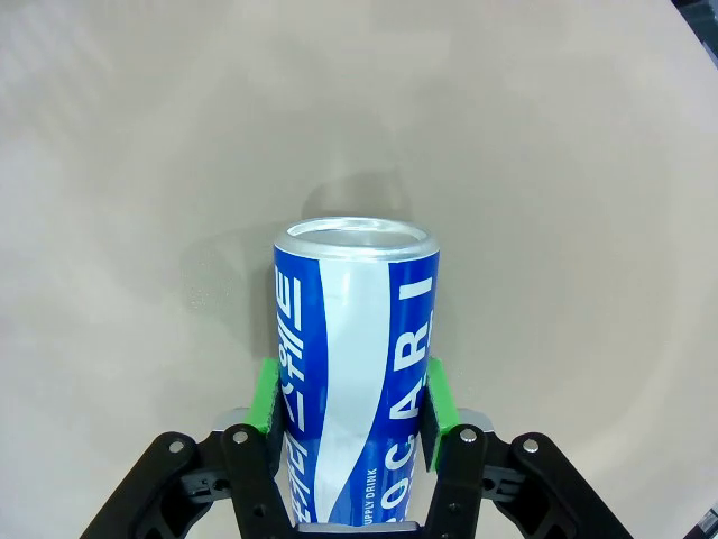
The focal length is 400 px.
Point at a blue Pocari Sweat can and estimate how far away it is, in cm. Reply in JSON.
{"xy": [355, 277], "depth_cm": 10.0}
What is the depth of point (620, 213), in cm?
15.9
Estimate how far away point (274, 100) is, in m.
0.132
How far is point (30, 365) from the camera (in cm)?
15.1
